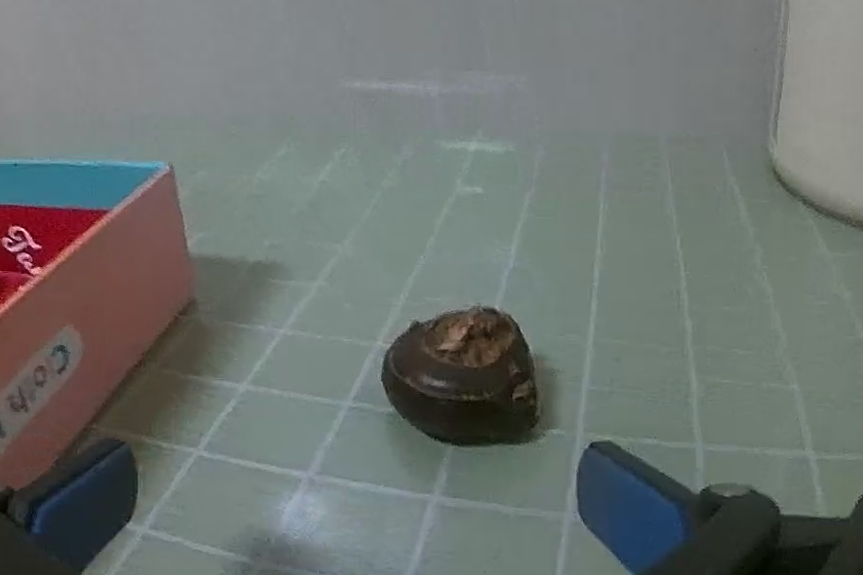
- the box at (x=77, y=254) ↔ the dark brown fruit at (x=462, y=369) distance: 11.8 centimeters
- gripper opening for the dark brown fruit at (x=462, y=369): 4.3 centimeters
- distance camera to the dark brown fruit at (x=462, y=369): 19.8 centimeters
